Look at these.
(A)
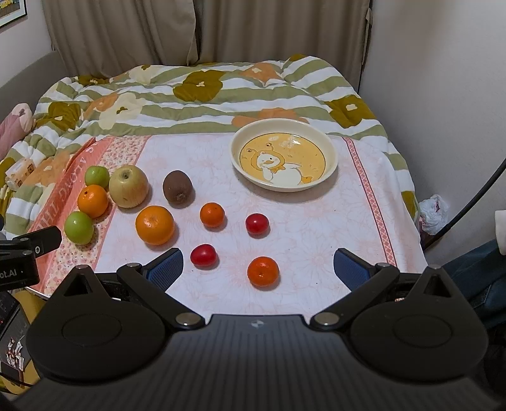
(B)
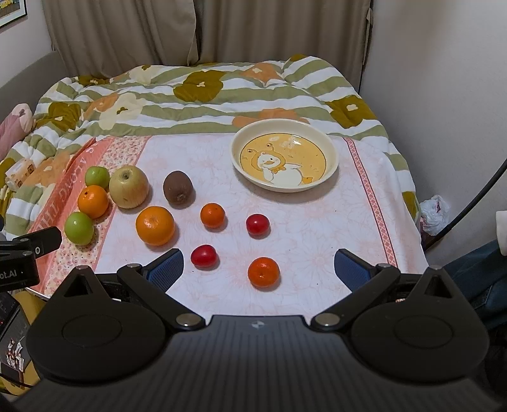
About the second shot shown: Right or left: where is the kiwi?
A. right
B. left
B
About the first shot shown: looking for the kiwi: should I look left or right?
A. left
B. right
A
